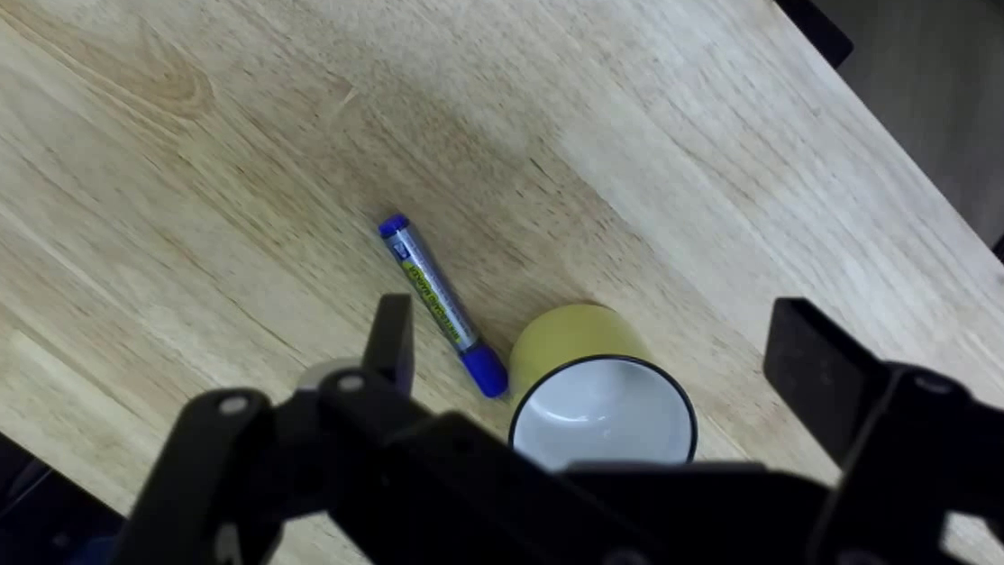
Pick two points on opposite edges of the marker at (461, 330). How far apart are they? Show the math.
Actual span ≈ 12.8 cm
Edges: (389, 218), (501, 393)
Span in pixels = √((501 - 389)² + (393 - 218)²) = 208 px
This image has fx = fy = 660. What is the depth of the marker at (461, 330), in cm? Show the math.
Distance = focal length · actual span / span in pixels = 660 · 12.8 / 208 = 40.6 cm
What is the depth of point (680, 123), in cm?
37.5
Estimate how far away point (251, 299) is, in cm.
40.4
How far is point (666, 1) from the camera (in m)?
0.356
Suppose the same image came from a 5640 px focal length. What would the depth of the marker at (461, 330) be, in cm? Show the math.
Distance = focal length · actual span / span in pixels = 5640 · 12.8 / 208 = 347.1 cm
